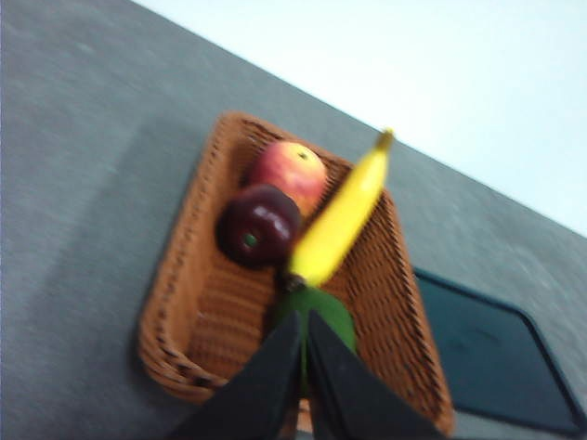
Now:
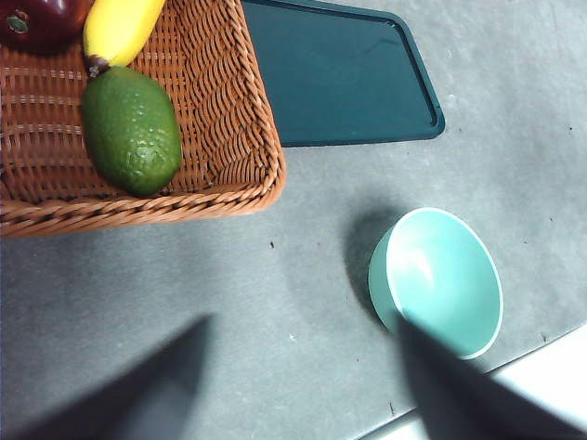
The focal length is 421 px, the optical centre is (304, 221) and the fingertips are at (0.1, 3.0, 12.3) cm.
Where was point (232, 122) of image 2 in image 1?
[394, 360]
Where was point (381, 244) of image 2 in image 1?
out of view
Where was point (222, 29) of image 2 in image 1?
[393, 281]
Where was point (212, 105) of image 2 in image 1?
[373, 342]
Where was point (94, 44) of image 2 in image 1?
[299, 267]
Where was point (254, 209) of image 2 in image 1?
out of view
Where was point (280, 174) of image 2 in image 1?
[449, 421]
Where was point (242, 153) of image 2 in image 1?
[404, 393]
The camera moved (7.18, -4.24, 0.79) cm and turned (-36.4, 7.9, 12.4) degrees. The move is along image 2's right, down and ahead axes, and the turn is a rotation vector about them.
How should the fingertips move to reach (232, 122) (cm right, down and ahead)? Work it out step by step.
Same point in image 1: (394, 360)
Lens distortion: small
Corrected for the turn = (394, 360) rotated by (36.4, -7.9, -12.4) degrees = (331, 68)
Disparity in x = 331 - 232 = 99 px
Pixels from centre = 331 - 304 = 27 px
Depth = (focal length × move right - pixels from centre × move ahead) / disparity = (421 × 7.18 - 27 × 0.79) / 99 = (3022.78 - 21.33) / 99 = 3001.45 / 99 = 30.3 cm
Right of the camera = (x - centre x) × depth / focal length = (232 - 304) × 30.3 / 421 = -5.2 cm
Down from the camera = (y - centre y) × depth / focal length = (122 - 221) × 30.3 / 421 = -7.1 cm
Offset = (right, down, depth) - fingertips = (-5.2, -7.1, 30.3) - (0.1, 3.0, 12.3) = (-5.3, -10.1, 18.0) cm
Would closing now pinch that exact spot? no
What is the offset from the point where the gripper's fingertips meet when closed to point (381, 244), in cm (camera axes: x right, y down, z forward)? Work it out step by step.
Same point in image 1: out of view, so can't triangulate
Depth by eye ≈ 33.8 cm
Right of the camera = (x - centre x) × depth / focal length = (381 - 304) × 33.8 / 421 = 6.2 cm
Down from the camera = (y - centre y) × depth / focal length = (244 - 221) × 33.8 / 421 = 1.8 cm
Offset = (right, down, depth) - fingertips = (6.2, 1.8, 33.8) - (0.1, 3.0, 12.3) = (6.1, -1.2, 21.5) cm
Would closing now pinch that exact spot? no
